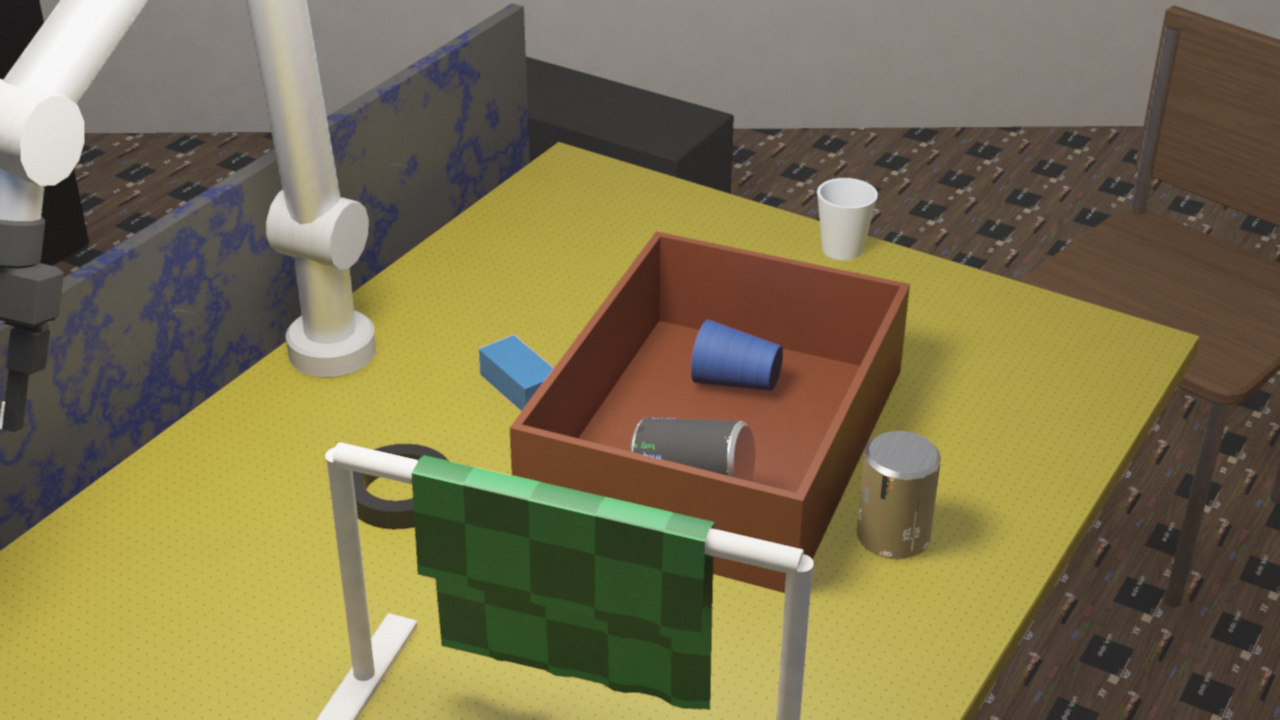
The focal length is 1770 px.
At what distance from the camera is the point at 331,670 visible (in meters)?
1.63

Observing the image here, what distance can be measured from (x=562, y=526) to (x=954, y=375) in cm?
74.8

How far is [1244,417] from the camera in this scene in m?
3.46

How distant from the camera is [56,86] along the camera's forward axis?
1.46 metres

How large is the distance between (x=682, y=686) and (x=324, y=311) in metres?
0.69

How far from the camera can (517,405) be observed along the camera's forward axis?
1954 mm

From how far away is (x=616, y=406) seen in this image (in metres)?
1.96

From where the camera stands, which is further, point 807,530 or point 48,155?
point 807,530

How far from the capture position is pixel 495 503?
1413 millimetres

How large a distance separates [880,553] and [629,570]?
1.401ft

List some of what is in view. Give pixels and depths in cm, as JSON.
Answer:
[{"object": "block", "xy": [513, 369], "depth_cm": 195.3}]

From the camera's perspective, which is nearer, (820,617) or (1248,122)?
(820,617)

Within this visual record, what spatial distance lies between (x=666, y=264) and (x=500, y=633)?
0.63m

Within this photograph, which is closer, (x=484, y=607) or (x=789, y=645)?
(x=789, y=645)

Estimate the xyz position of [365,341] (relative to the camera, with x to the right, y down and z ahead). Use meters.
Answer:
(-0.311, -0.021, 2.002)

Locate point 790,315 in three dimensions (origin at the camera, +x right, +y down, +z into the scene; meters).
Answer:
(0.172, -0.051, 2.018)

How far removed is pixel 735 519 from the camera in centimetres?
168.6

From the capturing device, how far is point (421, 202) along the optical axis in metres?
2.32
